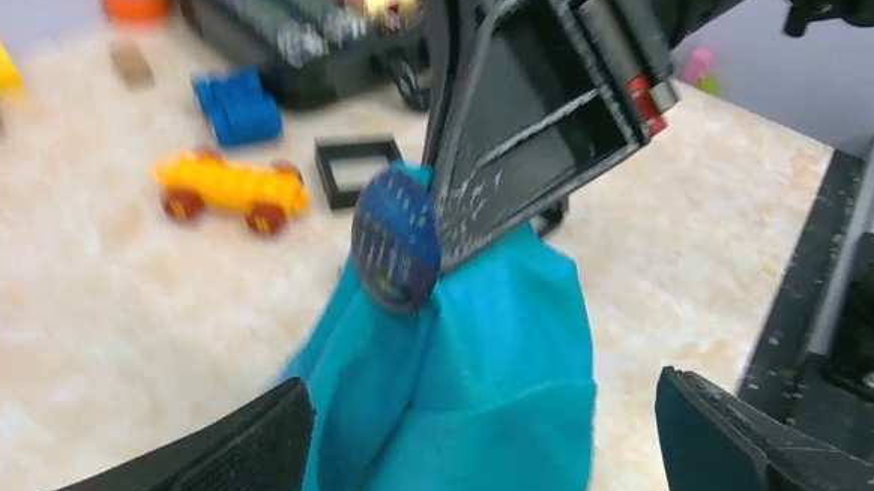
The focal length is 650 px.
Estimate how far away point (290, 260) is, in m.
0.490
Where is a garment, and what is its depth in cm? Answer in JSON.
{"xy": [451, 388], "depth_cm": 20.3}
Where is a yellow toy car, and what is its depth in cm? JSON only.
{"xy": [203, 183], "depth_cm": 49.1}
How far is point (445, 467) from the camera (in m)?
0.209
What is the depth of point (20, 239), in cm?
46.5
